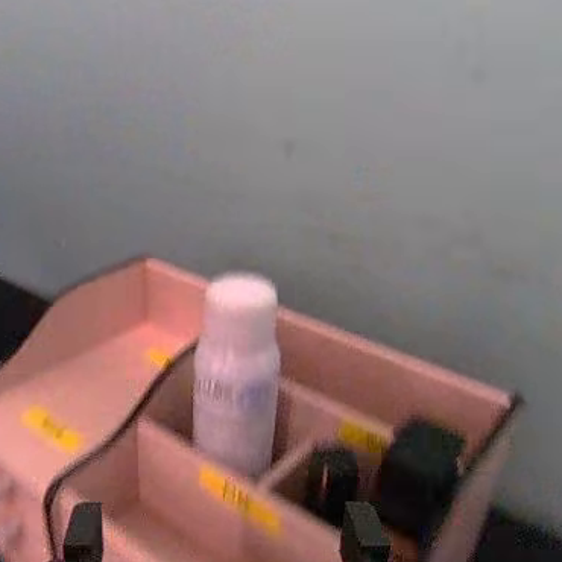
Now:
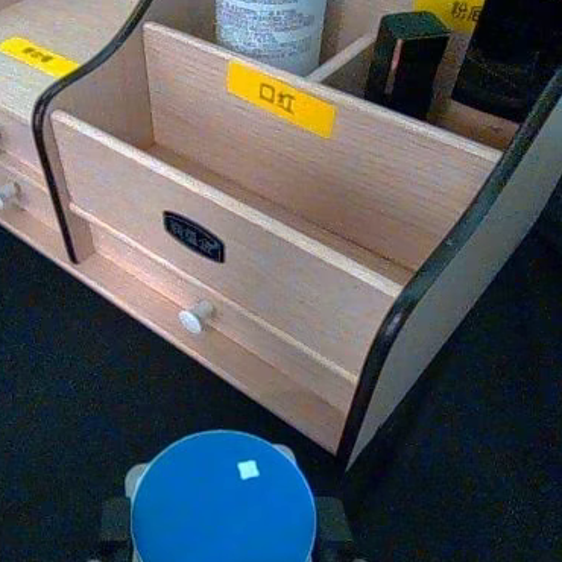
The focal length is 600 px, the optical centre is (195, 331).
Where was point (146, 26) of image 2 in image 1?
[140, 424]
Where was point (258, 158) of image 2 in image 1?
[223, 534]
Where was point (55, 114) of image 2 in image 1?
[63, 492]
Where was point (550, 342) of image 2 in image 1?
out of view
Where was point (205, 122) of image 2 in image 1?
[181, 498]
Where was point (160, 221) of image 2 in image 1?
out of view
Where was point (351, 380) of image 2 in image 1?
out of view
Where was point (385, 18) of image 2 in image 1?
[316, 450]
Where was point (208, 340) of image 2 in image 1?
out of view
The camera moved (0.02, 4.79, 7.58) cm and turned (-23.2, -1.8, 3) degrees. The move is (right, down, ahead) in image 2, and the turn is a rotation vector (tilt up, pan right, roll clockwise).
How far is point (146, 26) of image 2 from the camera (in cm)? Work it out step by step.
Match in image 1: (140, 424)
Lens distortion: small
Corrected for the turn = (140, 424) rotated by (23.2, 1.8, -3) degrees = (157, 180)
Shift in y = 180 - 26 = 154 px
Pixels from centre = 180 - 331 = -151 px
Depth = (focal length * move down - pixels from centre * move ahead) / shift = (600 * 4.79 - (-151) * 7.58) / 154 = (2874 - (-1144.58)) / 154 = 4018.58 / 154 = 26.1 cm
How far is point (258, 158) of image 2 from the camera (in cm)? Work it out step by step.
Match in image 1: (223, 534)
Lens distortion: small
Corrected for the turn = (223, 534) rotated by (23.2, 1.8, -3) degrees = (244, 282)
Shift in y = 282 - 158 = 124 px
Pixels from centre = 282 - 331 = -49 px
Depth = (focal length * move down - pixels from centre * move ahead) / shift = (600 * 4.79 - (-49) * 7.58) / 124 = (2874 - (-371.42)) / 124 = 3245.42 / 124 = 26.2 cm
